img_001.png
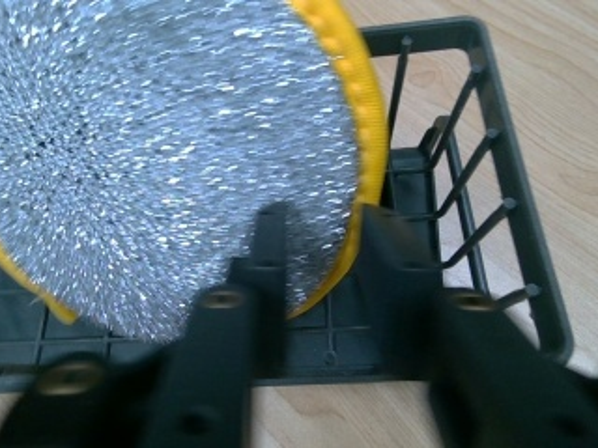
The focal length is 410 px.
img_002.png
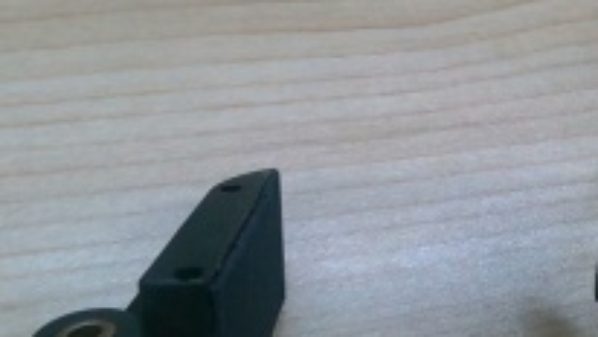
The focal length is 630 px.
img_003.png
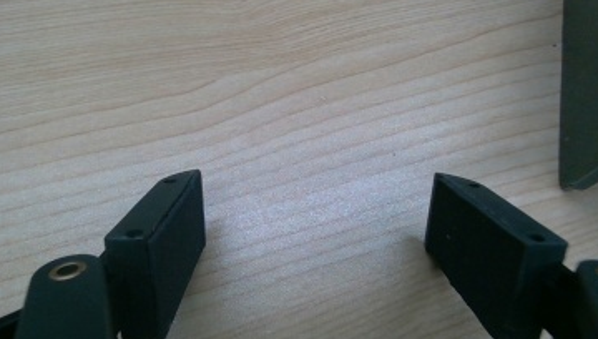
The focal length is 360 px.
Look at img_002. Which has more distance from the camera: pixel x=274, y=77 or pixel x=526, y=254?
pixel x=274, y=77
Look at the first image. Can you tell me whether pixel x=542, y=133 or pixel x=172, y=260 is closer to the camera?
pixel x=172, y=260
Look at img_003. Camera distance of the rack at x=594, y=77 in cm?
12.5
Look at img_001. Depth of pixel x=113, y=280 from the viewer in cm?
9.7
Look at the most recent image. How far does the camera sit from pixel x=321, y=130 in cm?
12.9
